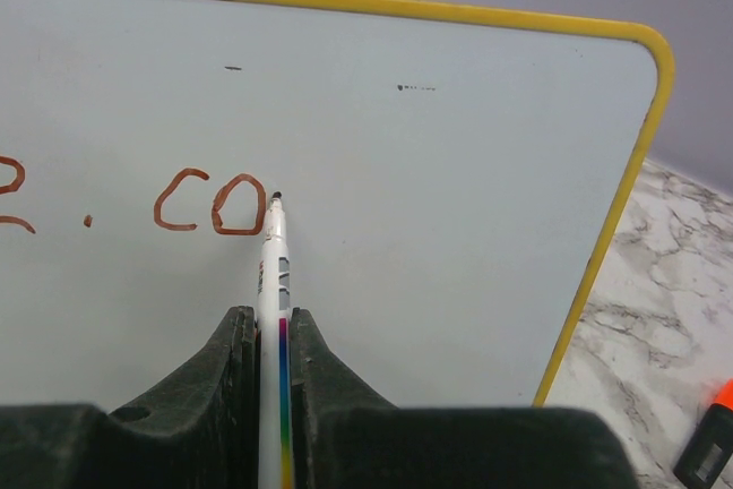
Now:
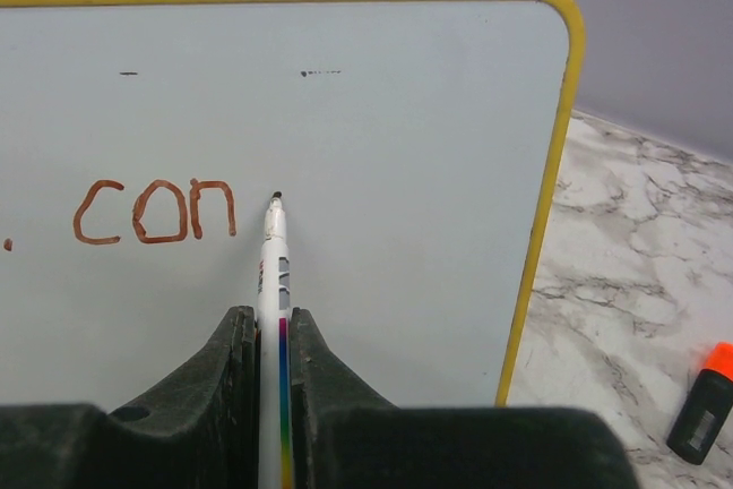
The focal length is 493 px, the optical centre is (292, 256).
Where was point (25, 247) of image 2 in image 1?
[103, 224]
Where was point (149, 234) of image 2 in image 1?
[226, 226]
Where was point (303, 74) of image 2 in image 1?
[399, 87]
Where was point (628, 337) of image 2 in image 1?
[643, 366]
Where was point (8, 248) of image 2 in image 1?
[87, 224]
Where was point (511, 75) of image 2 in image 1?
[596, 106]
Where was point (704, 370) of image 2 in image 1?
[714, 405]
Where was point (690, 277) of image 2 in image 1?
[706, 313]
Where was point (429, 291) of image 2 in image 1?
[485, 304]
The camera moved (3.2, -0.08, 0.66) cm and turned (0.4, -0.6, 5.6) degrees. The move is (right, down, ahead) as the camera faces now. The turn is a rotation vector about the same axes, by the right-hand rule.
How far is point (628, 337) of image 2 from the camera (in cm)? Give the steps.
In image 1: (643, 366)
Lens distortion: small
Corrected for the turn = (643, 366) rotated by (-0.4, 0.6, -5.6) degrees = (661, 335)
Disparity in x = 661 - 628 = 33 px
Pixels from centre = 661 - 292 = 369 px
Depth = (focal length * move right - pixels from centre * move ahead) / disparity = (493 * 3.2 - 369 * 0.66) / 33 = (1577.6 - 243.54) / 33 = 1334.06 / 33 = 40.4 cm
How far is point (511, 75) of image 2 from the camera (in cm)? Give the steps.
In image 1: (596, 106)
Lens distortion: small
Corrected for the turn = (596, 106) rotated by (-0.4, 0.6, -5.6) degrees = (586, 80)
Disparity in x = 586 - 511 = 75 px
Pixels from centre = 586 - 292 = 294 px
Depth = (focal length * move right - pixels from centre * move ahead) / disparity = (493 * 3.2 - 294 * 0.66) / 75 = (1577.6 - 194.04) / 75 = 1383.56 / 75 = 18.4 cm
